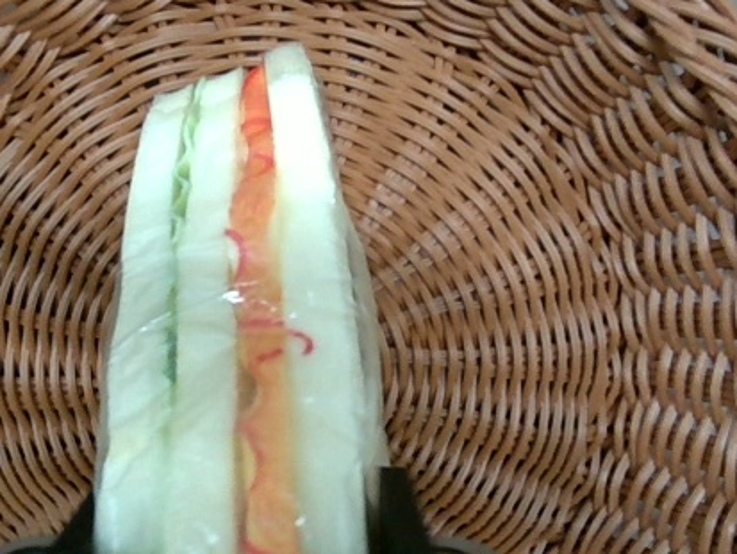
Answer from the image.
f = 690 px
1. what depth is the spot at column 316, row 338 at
about 12.9 cm
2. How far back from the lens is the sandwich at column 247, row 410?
about 12.2 cm
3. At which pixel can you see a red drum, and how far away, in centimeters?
not in the image
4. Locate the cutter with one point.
no cutter in this image
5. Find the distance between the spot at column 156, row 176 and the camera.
about 15.7 cm
